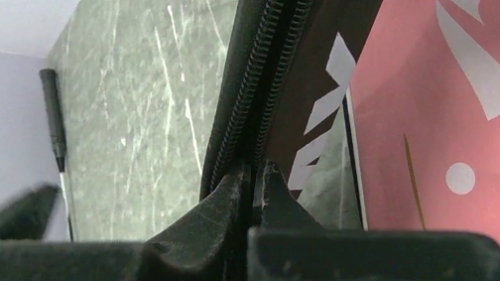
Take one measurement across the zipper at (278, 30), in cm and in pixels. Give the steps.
Real size ~ 1.1 cm
Edges: (259, 24), (299, 38)
Apparent size = sqrt((299 - 259)**2 + (38 - 24)**2) = 42 px
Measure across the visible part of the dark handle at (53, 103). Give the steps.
Real size ~ 18.3 cm
Edges: (47, 68), (64, 163)
Apparent size = sqrt((64 - 47)**2 + (163 - 68)**2) = 97 px
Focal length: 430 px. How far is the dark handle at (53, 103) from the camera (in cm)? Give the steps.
Distance = focal length * real size / apparent size = 430 * 18.3 / 97 = 81.1 cm
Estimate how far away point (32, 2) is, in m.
0.707
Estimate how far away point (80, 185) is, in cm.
72.9
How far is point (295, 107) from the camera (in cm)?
13.6
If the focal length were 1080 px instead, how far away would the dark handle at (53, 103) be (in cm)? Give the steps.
Distance = focal length * real size / apparent size = 1080 * 18.3 / 97 = 203.8 cm
